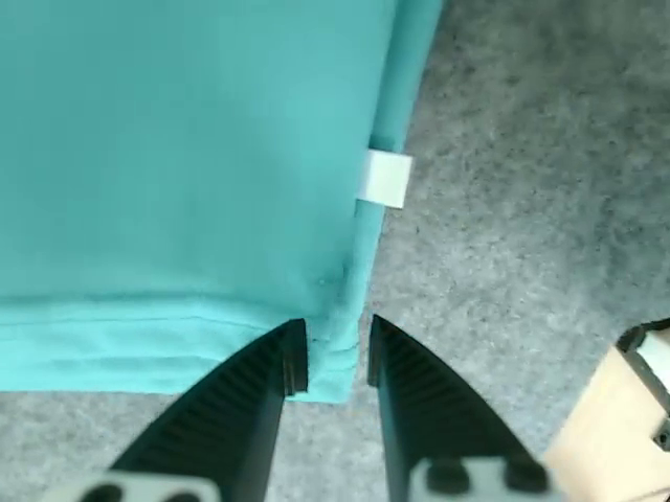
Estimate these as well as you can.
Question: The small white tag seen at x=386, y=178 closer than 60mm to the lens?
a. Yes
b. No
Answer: b

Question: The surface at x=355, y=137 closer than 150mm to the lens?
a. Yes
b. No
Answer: a

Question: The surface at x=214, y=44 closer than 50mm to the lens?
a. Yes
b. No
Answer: b

